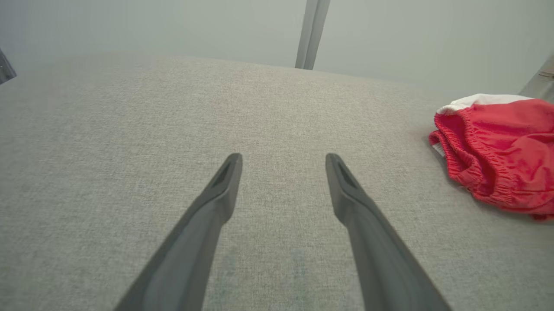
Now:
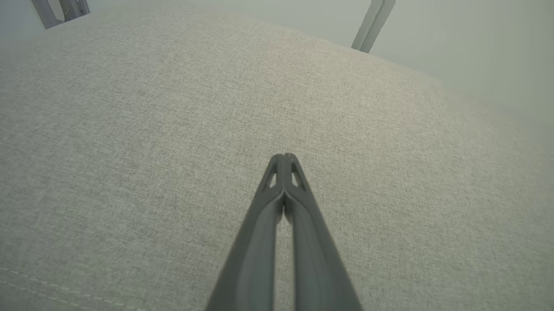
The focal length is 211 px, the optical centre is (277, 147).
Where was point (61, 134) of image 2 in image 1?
out of view
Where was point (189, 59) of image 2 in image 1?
[90, 128]
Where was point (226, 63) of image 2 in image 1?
[135, 122]
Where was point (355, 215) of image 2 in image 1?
[287, 284]
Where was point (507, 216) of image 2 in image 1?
[463, 227]
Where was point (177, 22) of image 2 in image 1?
[85, 83]
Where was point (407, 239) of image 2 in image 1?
[352, 295]
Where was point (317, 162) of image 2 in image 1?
[240, 225]
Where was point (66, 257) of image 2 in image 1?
out of view
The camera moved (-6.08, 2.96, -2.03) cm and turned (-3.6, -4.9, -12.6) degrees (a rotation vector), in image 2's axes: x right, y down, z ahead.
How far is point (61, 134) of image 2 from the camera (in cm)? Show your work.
In image 1: out of view, so can't triangulate
Depth ~ 14.9 cm
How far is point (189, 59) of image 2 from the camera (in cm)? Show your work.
In image 1: (90, 128)
Lens distortion: too large to triangulate
Depth ~ 23.9 cm
